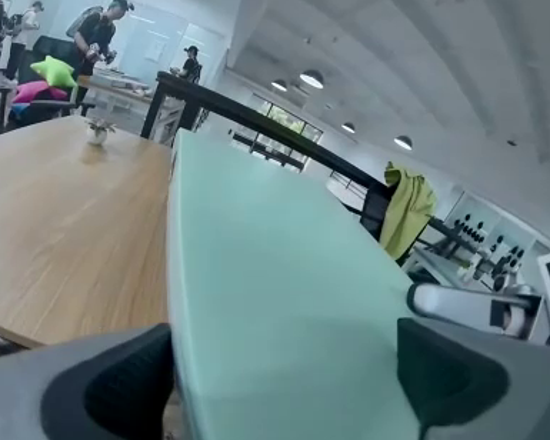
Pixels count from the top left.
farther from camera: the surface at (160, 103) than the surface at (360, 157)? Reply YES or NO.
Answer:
NO
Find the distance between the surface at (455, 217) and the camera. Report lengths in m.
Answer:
~5.35 m
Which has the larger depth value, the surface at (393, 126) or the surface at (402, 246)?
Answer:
the surface at (393, 126)
